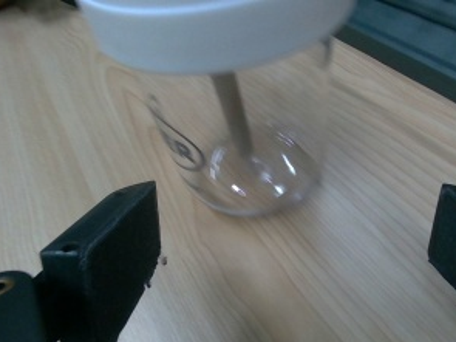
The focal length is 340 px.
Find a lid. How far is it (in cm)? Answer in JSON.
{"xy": [169, 36], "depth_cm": 7.9}
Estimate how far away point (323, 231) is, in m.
0.15
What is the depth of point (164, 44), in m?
0.08
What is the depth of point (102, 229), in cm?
6.8
